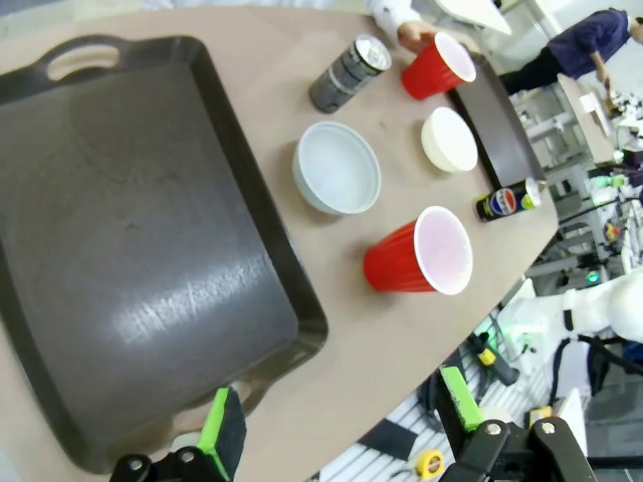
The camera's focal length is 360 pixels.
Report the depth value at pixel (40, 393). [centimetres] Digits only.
23.0
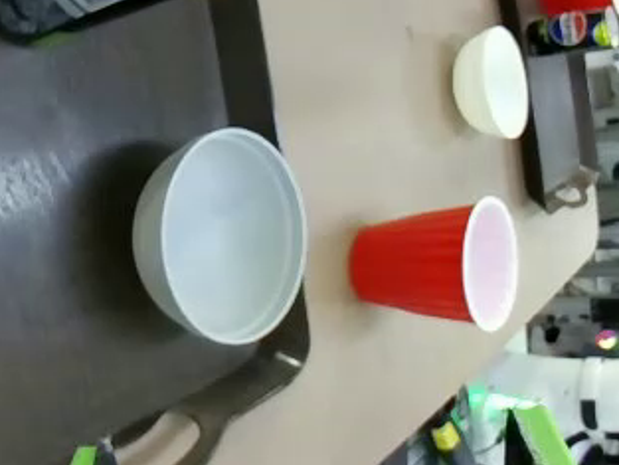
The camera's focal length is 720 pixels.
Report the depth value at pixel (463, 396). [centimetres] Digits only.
103.6
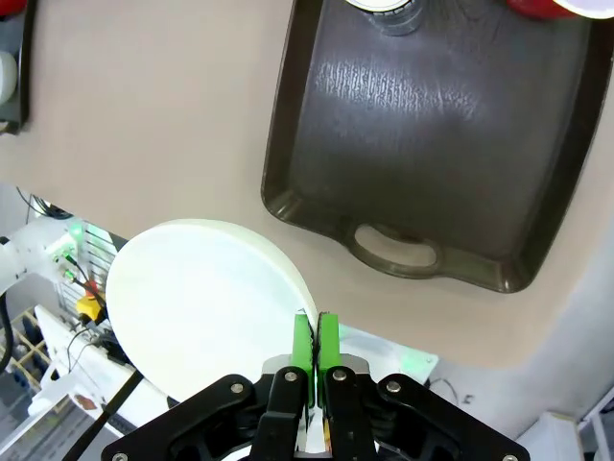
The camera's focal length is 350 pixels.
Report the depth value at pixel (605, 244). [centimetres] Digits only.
100.6
